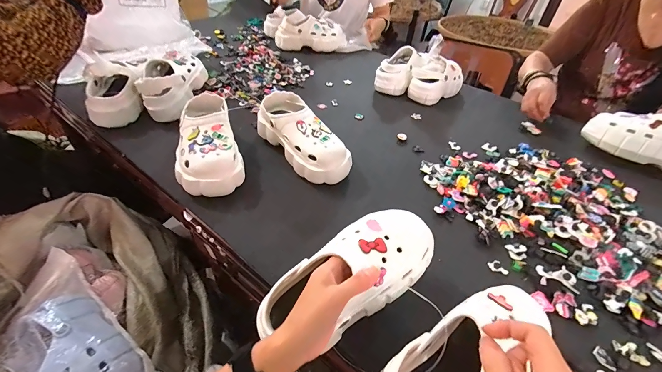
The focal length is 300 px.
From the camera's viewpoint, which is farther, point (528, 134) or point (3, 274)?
point (528, 134)

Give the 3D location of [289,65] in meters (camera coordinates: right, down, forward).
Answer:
(-0.142, -0.412, 1.025)

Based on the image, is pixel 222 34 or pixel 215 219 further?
pixel 222 34

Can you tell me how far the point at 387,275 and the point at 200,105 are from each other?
1.789 feet

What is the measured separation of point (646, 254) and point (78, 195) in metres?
1.122

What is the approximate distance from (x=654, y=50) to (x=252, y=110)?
3.927 feet

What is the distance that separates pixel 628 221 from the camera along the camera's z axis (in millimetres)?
573

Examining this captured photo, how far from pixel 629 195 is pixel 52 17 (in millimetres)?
1254

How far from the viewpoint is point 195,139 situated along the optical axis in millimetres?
567

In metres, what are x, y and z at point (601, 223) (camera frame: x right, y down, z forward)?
(0.488, 0.067, 0.541)

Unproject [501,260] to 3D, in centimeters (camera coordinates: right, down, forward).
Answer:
(28.2, 12.4, 49.7)

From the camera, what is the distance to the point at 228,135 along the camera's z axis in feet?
1.908

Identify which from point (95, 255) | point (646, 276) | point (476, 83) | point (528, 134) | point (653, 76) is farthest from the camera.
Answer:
point (476, 83)

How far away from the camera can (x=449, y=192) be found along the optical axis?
59.7 centimetres

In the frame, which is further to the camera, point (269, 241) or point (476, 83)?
point (476, 83)

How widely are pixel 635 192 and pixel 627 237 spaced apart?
19.7 centimetres

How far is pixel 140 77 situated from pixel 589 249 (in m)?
0.968

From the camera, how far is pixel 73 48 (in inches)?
25.96

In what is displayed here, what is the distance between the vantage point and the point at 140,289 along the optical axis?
0.628 m

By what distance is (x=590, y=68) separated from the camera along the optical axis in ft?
3.214

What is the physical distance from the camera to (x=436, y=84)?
86.6 cm

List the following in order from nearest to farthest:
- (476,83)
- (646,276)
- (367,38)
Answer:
(646,276), (367,38), (476,83)

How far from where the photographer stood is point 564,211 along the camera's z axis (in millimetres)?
560
